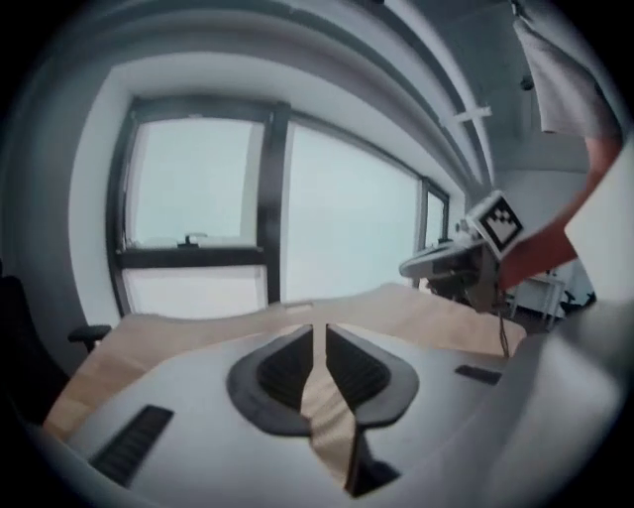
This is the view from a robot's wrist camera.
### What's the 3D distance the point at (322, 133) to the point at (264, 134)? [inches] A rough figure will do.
Close to 17 inches.

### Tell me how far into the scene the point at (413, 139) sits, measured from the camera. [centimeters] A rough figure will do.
It's about 88 centimeters away.

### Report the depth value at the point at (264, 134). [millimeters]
Roughly 688 millimeters from the viewpoint.

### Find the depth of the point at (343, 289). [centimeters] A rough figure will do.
118 centimeters, roughly.

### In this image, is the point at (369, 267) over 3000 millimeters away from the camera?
Nope.

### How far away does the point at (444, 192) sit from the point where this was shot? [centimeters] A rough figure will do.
Maybe 183 centimeters.

